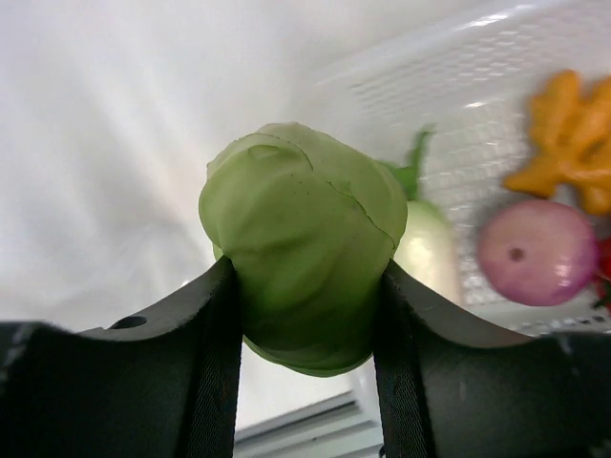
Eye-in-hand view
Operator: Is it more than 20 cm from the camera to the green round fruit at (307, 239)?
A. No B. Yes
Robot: A. No
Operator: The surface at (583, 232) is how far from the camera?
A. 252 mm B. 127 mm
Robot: A. 252 mm
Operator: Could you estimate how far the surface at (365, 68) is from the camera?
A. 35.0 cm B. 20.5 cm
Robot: A. 35.0 cm
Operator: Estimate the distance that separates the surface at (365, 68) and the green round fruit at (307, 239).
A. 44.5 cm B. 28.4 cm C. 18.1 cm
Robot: B. 28.4 cm
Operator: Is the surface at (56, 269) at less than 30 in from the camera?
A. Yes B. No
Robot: A. Yes
